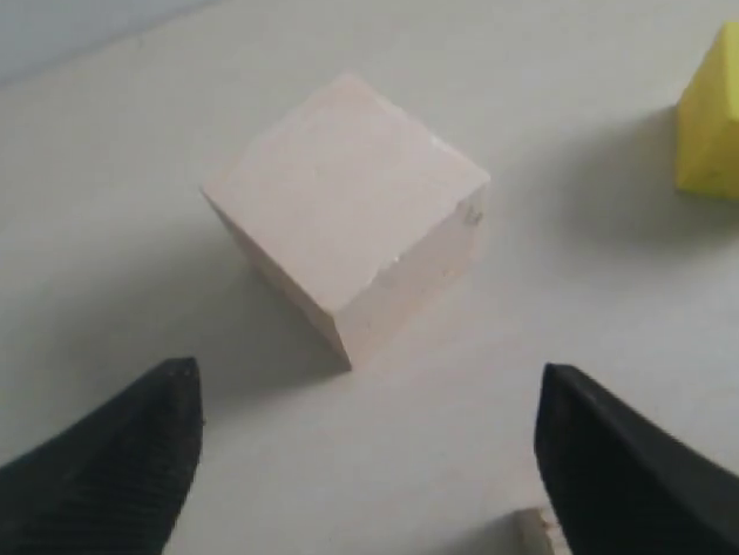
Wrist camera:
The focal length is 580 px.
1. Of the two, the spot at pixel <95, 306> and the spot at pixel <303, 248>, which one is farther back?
the spot at pixel <95, 306>
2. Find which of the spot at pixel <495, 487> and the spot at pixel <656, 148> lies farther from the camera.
the spot at pixel <656, 148>
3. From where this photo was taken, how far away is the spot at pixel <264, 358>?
approx. 26.9 cm
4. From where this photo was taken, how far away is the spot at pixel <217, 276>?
approx. 28.8 cm
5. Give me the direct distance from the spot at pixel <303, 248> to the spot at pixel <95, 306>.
approx. 14.0 cm
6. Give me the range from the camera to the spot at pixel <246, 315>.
approx. 27.9 cm
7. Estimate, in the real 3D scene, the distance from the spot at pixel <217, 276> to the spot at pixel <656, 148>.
approx. 23.5 cm
